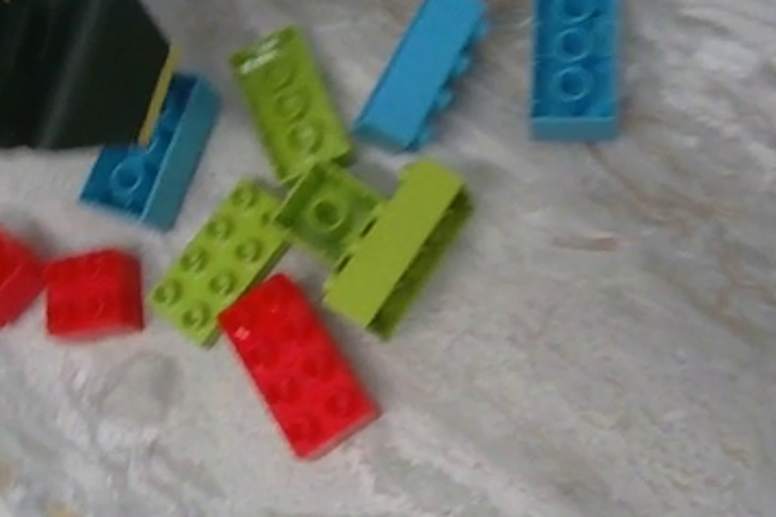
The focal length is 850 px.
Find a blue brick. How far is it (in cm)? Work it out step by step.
Location: (137, 180)
Edges: (124, 215), (184, 71)
Size in pixels = √((184 − 124)² + (215 − 71)²) = 156 px
Real size ≈ 6.3 cm
Depth = focal length × real size / size in pixels = 850 × 6.3 / 156 = 34.3 cm
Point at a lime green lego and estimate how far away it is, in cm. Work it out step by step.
Location: (372, 286)
Edges: (351, 320), (450, 170)
Size in pixels = √((450 − 351)² + (320 − 170)²) = 180 px
Real size ≈ 6.3 cm
Depth = focal length × real size / size in pixels = 850 × 6.3 / 180 = 29.8 cm
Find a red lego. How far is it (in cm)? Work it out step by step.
Location: (316, 396)
Edges: (248, 293), (340, 437)
Size in pixels = √((340 − 248)² + (437 − 293)²) = 171 px
Real size ≈ 6.4 cm
Depth = focal length × real size / size in pixels = 850 × 6.4 / 171 = 31.8 cm
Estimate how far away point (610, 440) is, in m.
0.30
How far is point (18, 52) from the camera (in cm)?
23.8
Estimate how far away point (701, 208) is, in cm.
31.4
